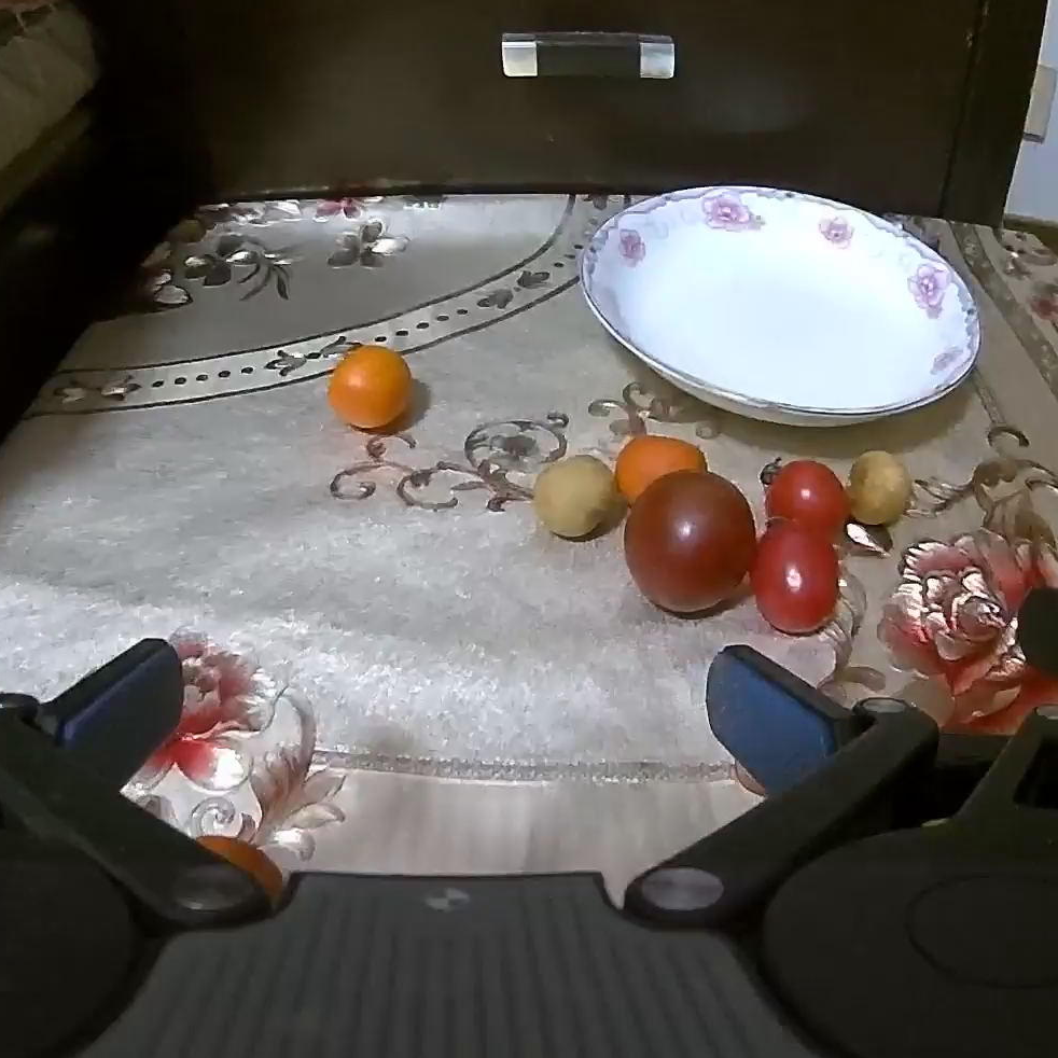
(1) Of the two ends of the x-interval covering the yellow-green fruit at [578, 490] and the red cherry tomato at [793, 573], which, right or left, is set by the red cherry tomato at [793, 573]?
(a) left (b) right
Solution: b
(2) Would 'it's to the left of the red cherry tomato at [793, 573]' be a correct hint for locating the yellow-green fruit at [578, 490] in this photo?
(a) yes (b) no
Solution: a
(3) Is a small rightward camera yaw a good way to centre the dark tomato at [692, 525]?
(a) no (b) yes
Solution: b
